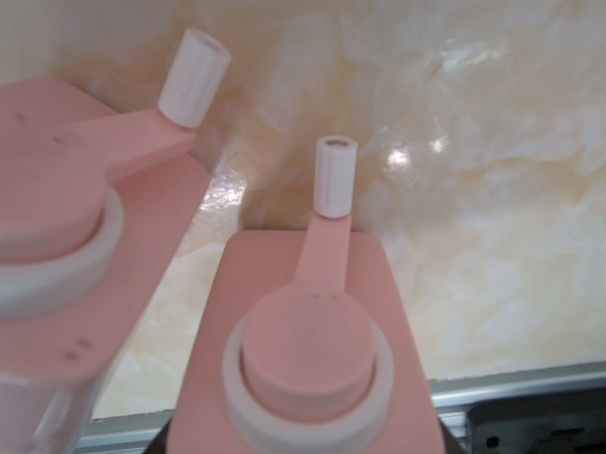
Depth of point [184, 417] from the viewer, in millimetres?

The depth is 69 millimetres.

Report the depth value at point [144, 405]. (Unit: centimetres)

Its depth is about 19.0 centimetres.

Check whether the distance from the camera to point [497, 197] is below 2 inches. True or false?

false

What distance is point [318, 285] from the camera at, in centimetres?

Roughly 7.7 centimetres from the viewpoint.

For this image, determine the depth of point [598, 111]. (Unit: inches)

Its depth is about 4.1 inches.

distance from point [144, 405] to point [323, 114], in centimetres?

Estimated: 17.4 centimetres.

